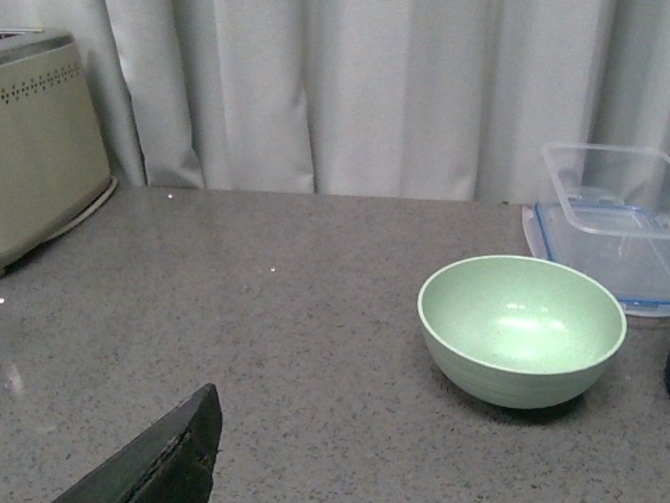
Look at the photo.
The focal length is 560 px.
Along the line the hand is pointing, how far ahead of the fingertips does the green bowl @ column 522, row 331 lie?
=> 27.0 cm
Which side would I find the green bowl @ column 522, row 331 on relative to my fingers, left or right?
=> right
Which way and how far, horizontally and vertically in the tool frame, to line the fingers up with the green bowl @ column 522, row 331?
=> right: 9.1 cm, down: 18.1 cm
